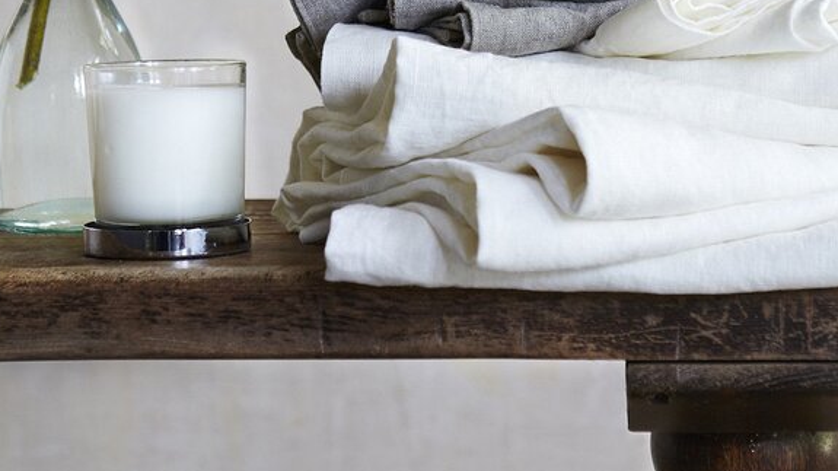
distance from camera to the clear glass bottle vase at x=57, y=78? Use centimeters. It's 118.3 cm away.
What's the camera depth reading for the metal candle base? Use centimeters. I'd estimate 100.6 cm.
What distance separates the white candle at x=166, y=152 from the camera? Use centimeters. Around 100.4 cm.
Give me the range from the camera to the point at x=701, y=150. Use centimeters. Close to 91.6 cm.
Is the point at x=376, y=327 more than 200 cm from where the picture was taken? No.
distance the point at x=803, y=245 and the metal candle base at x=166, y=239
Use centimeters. Just about 31.2 cm.
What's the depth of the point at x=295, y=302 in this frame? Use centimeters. Somewhere near 94.6 cm.
